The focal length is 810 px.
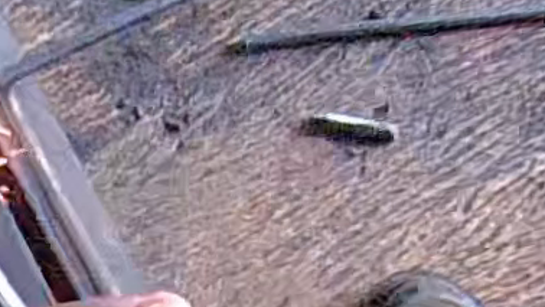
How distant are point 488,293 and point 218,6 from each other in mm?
307

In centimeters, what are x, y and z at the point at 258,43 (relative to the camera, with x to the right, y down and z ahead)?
(-1.1, -8.7, 64.6)

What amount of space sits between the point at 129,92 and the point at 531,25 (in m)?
0.323

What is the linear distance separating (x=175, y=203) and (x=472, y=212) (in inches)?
8.82

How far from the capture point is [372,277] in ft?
1.934

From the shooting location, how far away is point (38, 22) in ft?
2.177

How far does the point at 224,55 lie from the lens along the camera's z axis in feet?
2.114

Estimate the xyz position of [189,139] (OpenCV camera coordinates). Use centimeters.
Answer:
(-6.4, -1.1, 63.0)

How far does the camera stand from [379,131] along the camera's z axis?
2.024 feet

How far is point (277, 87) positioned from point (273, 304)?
168mm

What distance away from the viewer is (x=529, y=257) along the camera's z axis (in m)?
0.587

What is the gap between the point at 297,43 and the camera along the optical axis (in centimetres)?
64.2

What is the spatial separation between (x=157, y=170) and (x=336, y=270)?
156 millimetres

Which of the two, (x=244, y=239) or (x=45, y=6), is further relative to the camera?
(x=45, y=6)

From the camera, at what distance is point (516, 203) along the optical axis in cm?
59.7

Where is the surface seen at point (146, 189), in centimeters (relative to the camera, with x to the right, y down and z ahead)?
(-9.6, 2.7, 62.2)

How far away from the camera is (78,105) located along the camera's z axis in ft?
2.096

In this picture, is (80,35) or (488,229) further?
(80,35)

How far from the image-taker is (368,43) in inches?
25.17

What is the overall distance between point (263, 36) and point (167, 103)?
92 mm
